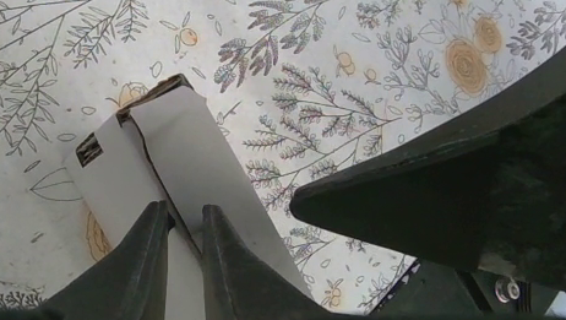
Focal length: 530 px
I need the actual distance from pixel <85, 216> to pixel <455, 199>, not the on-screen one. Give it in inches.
About 5.7 in.
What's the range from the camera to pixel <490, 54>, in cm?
About 39.8 cm.
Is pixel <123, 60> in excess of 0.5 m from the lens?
No.
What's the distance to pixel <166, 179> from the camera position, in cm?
About 14.6 cm.
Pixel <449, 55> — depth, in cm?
About 37.0 cm.
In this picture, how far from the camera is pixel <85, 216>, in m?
About 0.207 m.
